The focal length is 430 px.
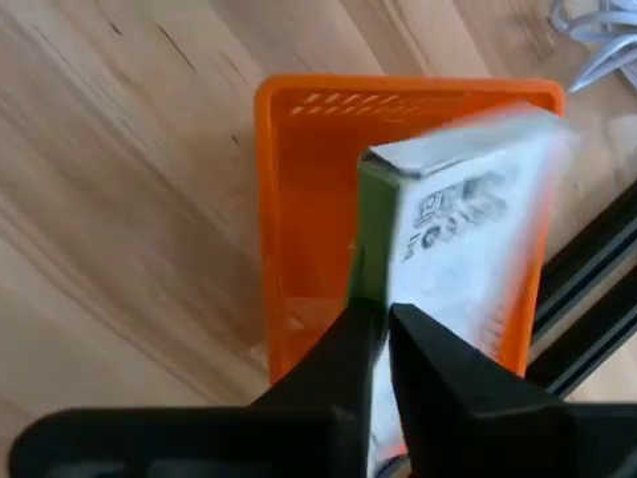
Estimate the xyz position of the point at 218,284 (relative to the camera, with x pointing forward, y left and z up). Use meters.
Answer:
(0.200, 0.046, -0.021)

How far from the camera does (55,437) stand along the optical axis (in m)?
0.04

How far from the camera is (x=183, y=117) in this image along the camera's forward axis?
177 mm

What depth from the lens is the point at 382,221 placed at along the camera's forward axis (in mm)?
95

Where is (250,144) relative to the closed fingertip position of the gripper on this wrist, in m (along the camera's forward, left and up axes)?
(0.078, 0.046, 0.060)

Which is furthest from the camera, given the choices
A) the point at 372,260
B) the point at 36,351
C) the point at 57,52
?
the point at 36,351

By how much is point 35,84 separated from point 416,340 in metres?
0.16

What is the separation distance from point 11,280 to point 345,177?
5.62 inches

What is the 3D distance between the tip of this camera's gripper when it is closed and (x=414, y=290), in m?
0.01

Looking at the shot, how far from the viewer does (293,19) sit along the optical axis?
17.7 centimetres

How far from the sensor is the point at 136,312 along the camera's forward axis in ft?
0.63

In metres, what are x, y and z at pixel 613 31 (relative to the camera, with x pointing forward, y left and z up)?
(0.195, -0.140, 0.098)

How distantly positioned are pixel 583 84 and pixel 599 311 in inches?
5.65

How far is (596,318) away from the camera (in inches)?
10.41

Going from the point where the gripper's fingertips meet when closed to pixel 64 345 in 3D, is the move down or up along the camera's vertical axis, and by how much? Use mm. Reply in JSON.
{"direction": "down", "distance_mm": 26}

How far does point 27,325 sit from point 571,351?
0.29 metres

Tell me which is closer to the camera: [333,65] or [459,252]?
[459,252]

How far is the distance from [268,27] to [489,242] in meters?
0.13

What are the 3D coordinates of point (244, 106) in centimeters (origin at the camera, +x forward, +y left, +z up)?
(18.2, 3.0, 5.5)

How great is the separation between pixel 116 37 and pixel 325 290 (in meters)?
0.13

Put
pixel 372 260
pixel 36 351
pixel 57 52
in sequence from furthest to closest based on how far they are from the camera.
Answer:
pixel 36 351 > pixel 57 52 > pixel 372 260

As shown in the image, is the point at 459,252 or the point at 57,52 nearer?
the point at 459,252

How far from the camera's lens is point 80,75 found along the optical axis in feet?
0.54

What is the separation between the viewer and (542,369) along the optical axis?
10.41 inches

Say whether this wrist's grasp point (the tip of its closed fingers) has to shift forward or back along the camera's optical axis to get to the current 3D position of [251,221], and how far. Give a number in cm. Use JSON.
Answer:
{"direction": "forward", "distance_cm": 8.8}

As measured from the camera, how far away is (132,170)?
17.7 centimetres

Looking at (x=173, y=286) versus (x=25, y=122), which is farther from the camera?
(x=173, y=286)
